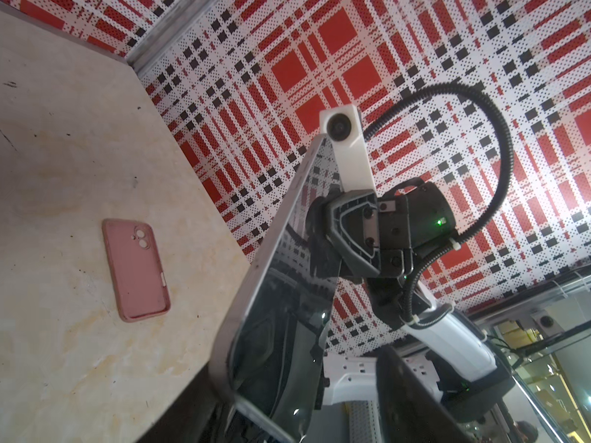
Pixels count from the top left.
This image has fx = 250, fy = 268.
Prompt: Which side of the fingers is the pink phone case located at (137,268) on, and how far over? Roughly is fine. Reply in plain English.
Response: The lateral offset of the pink phone case located at (137,268) from the gripper fingertips is 257 millimetres to the left.

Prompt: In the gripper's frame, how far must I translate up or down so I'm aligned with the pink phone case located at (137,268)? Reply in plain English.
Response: The TCP, moving up or down in gripper coordinates to center on the pink phone case located at (137,268), needs to go 151 millimetres down.

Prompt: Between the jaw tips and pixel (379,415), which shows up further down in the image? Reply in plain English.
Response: Pixel (379,415) is further down in the image.

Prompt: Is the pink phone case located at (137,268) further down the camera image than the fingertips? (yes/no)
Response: No.

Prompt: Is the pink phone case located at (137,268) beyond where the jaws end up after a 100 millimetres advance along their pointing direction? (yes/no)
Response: Yes.

